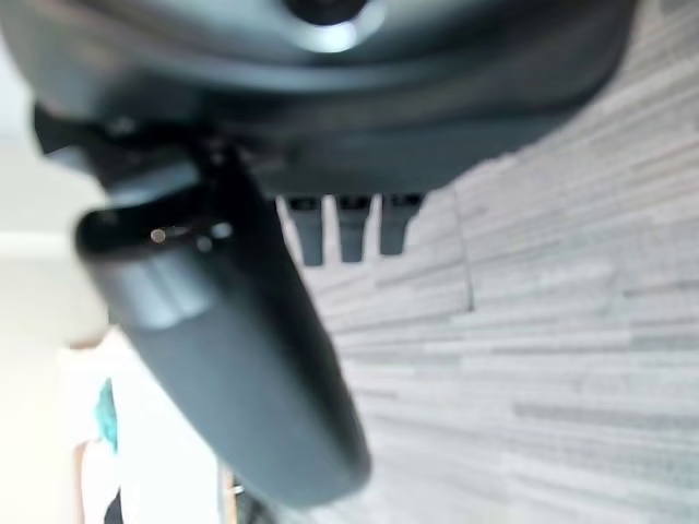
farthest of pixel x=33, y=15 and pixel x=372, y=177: Pixel x=372, y=177
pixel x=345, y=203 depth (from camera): 13 cm
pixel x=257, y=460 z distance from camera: 8 cm
